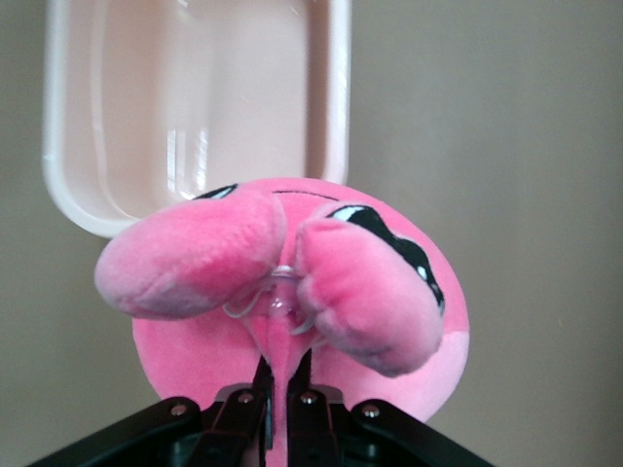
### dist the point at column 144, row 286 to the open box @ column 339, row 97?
22.0 centimeters

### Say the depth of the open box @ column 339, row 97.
28.6 centimeters

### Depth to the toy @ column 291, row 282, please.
14.5 centimeters

